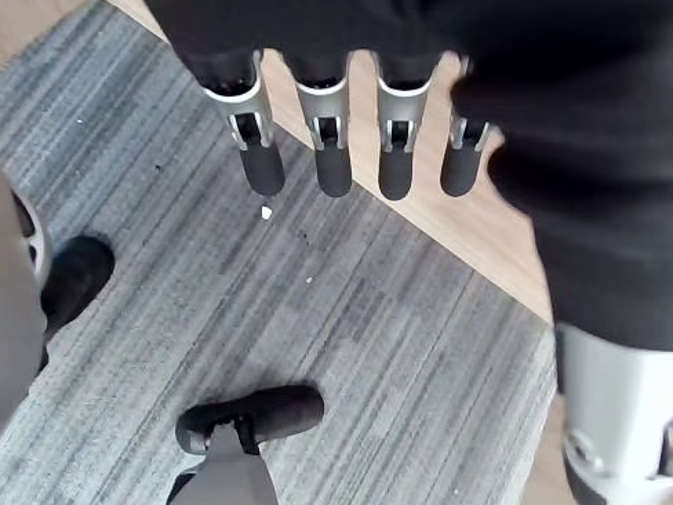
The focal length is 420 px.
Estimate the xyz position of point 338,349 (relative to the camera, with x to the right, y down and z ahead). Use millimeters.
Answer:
(4, 145, 621)

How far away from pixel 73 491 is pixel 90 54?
53.3cm

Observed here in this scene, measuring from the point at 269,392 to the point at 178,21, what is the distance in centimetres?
57.6

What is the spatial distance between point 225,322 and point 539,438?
57.6 cm

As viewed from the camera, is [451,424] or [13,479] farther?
[451,424]

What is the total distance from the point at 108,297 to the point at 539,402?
69.4cm

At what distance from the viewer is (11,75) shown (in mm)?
539

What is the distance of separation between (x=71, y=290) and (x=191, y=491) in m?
0.257

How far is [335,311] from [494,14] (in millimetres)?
595

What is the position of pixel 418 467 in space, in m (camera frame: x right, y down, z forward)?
(0.131, 0.341, 0.645)

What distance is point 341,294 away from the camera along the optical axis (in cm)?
62.5

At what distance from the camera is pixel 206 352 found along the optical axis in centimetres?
57.8

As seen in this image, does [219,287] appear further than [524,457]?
No

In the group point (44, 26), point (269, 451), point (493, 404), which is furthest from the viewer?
point (493, 404)

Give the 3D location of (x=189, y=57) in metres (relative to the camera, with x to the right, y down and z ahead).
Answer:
(-0.028, -0.038, 0.088)

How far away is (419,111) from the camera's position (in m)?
0.137

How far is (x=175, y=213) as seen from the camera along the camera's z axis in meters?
0.576

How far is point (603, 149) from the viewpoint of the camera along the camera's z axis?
3.5 centimetres

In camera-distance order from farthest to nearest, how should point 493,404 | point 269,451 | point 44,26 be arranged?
point 493,404 → point 269,451 → point 44,26

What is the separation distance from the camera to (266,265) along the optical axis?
60.0 centimetres

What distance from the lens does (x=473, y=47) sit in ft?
0.139

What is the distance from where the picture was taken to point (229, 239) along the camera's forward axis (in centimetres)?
59.0

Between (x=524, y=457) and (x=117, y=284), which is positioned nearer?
(x=117, y=284)
